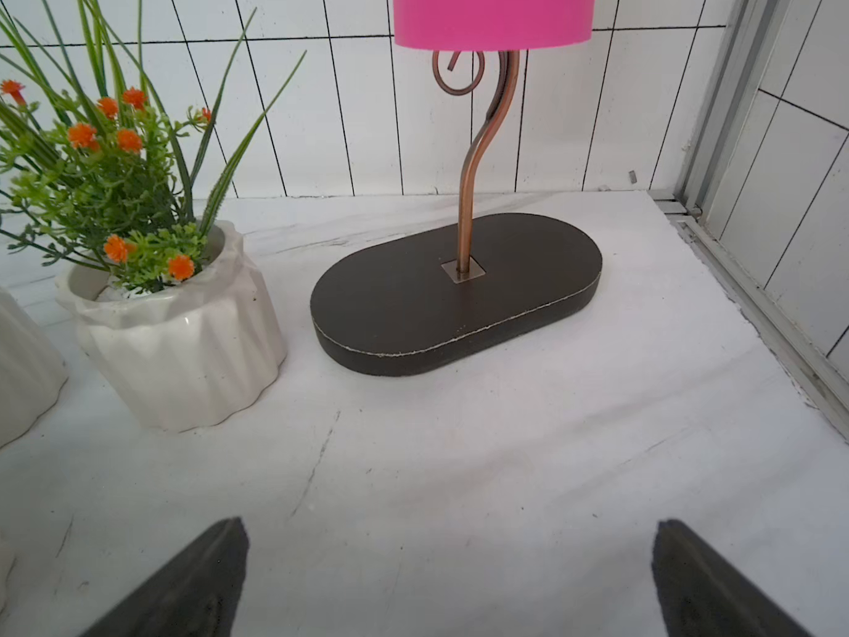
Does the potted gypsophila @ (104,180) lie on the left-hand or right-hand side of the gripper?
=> left
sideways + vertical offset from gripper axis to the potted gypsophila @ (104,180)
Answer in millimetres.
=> Left 124 millimetres / up 59 millimetres.
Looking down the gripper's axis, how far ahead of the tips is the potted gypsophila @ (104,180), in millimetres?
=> Approx. 87 millimetres.
